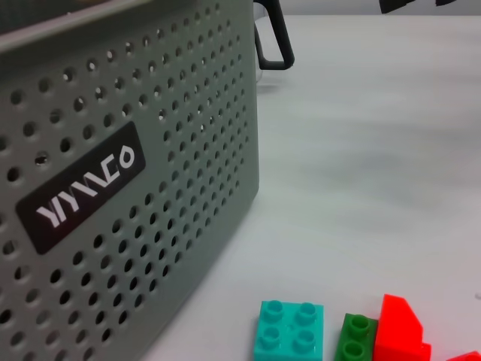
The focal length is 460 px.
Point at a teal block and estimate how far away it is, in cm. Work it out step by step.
Pixel: (289, 335)
Endpoints: (257, 330), (322, 331)
Apparent size = √((322 - 257)² + (331 - 330)²) = 65 px
Actual size ≈ 3.1 cm
Distance from the camera = focal length · actual size / apparent size = 460 · 3.1 / 65 = 21.9 cm
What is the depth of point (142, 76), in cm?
18.0
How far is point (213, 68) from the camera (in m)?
0.230
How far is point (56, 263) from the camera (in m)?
0.157
